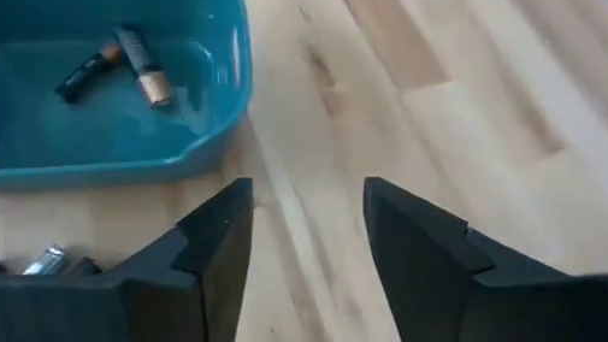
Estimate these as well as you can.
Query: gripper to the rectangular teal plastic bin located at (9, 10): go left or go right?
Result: Left, that's it.
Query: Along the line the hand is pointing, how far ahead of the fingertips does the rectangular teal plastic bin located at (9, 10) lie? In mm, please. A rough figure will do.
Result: 117 millimeters or so.
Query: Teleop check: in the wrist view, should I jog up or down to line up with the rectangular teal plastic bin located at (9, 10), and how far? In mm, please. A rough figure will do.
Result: 45 millimeters up in the wrist view.
